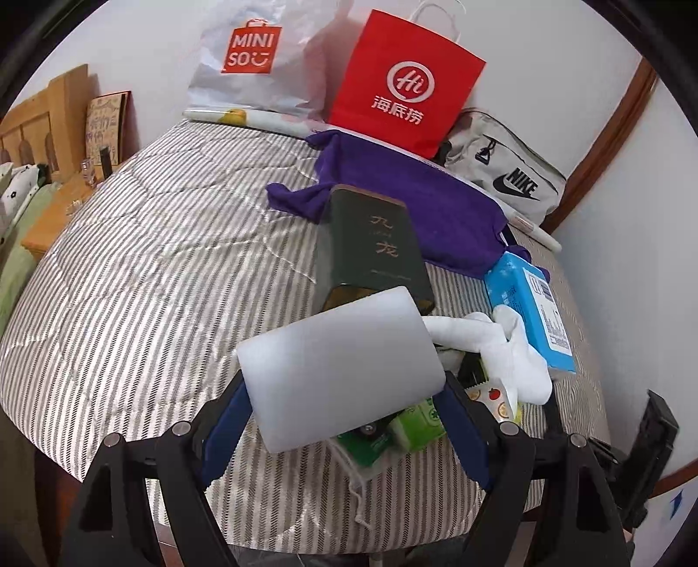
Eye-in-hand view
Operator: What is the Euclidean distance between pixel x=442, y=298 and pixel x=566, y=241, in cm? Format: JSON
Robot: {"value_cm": 68.9}
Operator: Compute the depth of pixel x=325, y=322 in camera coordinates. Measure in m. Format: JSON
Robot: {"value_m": 0.107}
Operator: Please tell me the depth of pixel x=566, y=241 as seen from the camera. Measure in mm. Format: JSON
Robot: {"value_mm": 605}
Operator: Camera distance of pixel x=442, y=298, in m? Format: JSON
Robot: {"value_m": 0.285}
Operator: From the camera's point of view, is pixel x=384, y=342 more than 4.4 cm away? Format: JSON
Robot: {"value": true}
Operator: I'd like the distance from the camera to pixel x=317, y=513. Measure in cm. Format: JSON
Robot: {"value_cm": 13.7}
